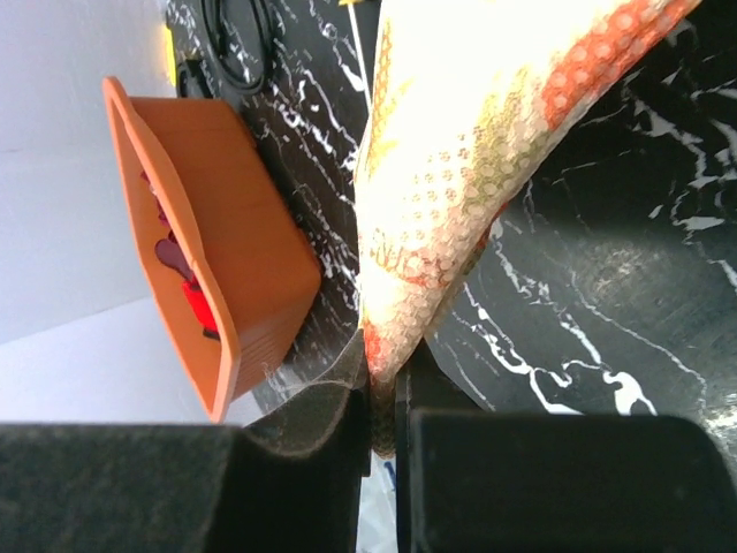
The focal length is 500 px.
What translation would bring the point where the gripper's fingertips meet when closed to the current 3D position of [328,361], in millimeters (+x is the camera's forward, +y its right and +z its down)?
(387, -47, 71)

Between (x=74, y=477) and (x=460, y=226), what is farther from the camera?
(x=460, y=226)

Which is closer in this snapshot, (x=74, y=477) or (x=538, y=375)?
(x=74, y=477)

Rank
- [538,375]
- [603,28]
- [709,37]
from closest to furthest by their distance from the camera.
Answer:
[603,28] → [709,37] → [538,375]

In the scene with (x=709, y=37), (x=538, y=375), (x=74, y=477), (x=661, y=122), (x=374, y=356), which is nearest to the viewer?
(x=74, y=477)

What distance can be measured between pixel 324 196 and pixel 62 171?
0.507 meters

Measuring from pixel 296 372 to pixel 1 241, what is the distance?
0.486 meters

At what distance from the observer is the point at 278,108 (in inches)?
16.86

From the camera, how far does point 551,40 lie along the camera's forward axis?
0.260ft

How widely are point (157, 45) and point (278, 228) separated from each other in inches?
14.57

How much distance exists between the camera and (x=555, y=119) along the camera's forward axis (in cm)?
8.4

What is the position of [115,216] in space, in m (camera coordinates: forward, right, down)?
(0.843, -0.405, -0.097)

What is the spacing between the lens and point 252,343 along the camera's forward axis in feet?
1.503

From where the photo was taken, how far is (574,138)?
19.5cm

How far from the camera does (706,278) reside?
0.549 ft

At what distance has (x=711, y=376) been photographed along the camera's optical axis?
177 mm

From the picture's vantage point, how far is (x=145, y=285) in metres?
1.021

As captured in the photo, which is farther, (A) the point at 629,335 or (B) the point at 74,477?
(A) the point at 629,335

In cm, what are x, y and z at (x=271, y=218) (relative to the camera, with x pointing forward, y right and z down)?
(45.1, -8.5, -5.1)

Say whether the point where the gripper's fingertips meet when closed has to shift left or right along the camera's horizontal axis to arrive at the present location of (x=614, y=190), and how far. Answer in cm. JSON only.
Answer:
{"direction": "right", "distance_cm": 9.0}

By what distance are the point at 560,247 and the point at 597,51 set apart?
15.1 cm

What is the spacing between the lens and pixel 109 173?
772 mm

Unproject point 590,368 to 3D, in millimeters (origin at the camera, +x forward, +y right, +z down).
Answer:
(228, 106, 44)

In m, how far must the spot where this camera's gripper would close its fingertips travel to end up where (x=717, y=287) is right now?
0.119

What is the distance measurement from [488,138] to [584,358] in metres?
0.177

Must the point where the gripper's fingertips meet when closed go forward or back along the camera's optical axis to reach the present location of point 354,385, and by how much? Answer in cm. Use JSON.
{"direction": "back", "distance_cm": 5.1}

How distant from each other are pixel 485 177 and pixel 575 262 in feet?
0.478
